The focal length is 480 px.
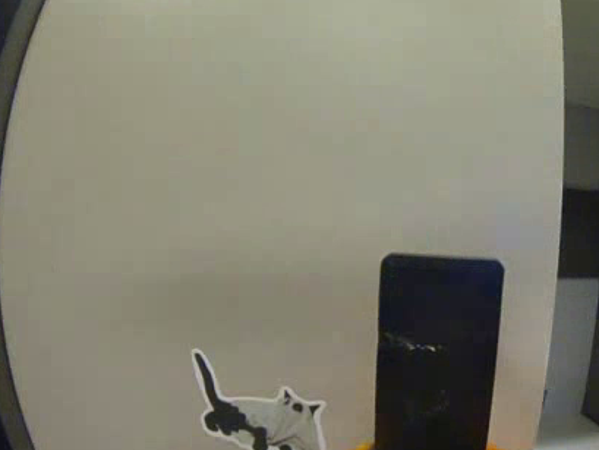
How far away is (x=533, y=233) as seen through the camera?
15.7 centimetres

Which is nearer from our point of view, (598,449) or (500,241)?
(500,241)

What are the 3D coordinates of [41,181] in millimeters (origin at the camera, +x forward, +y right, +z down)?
(216, -135, -24)

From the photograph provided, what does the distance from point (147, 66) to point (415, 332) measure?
0.18 metres

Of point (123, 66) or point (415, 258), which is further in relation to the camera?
point (123, 66)

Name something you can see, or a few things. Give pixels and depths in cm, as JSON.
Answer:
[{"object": "black upright handle", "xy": [440, 374], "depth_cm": 12.5}]

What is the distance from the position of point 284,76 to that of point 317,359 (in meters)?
0.13

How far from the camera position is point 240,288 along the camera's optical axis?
0.614ft

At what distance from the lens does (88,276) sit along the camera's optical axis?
0.20m

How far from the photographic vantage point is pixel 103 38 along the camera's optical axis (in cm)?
21.2

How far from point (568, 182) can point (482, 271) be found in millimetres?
439

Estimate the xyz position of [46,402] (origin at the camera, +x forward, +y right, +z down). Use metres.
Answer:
(0.214, -0.146, 0.106)

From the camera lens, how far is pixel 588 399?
0.47m

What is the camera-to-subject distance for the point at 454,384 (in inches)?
4.87

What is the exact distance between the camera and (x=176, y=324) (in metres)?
0.19

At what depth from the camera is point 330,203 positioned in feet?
0.59

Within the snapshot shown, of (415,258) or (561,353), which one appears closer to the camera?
(415,258)
